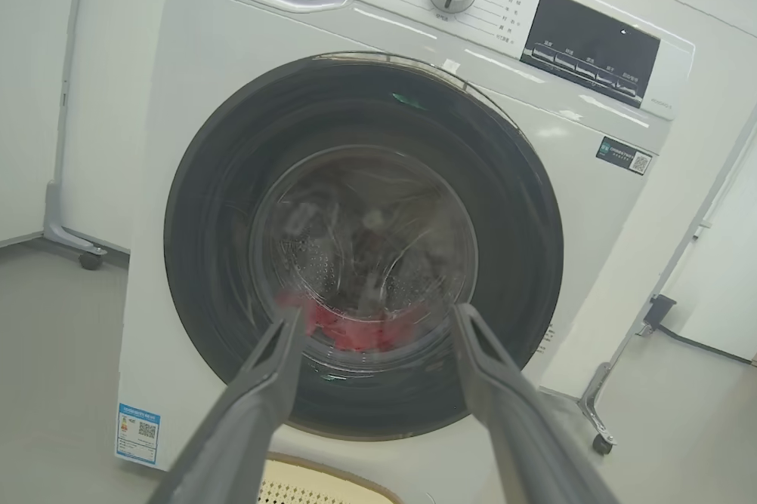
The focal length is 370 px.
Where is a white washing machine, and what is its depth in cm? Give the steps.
Position in the image: (409, 131)
Edge pixels: (142, 178), (594, 280)
Size in the image = sqrt((594 - 142)^2 + (280 - 178)^2) = 463 px
Actual size ≈ 58.0 cm
Depth = focal length * actual size / size in the image = 370 * 58.0 / 463 = 46.3 cm
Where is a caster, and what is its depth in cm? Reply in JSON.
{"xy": [600, 444], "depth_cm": 108.1}
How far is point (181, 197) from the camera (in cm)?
42.8
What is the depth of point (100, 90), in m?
0.91
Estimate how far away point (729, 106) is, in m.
0.94
